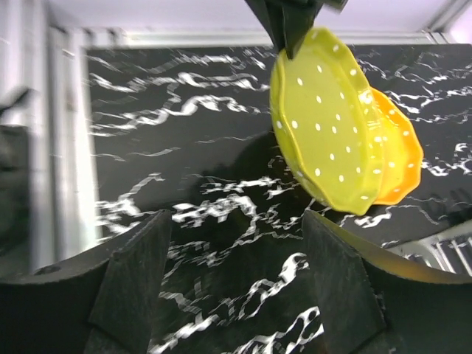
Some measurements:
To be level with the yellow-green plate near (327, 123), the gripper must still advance 0.16 metres.
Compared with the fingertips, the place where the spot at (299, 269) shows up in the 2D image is lower.
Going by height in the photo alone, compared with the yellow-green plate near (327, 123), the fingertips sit lower.
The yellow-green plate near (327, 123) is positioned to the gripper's right.
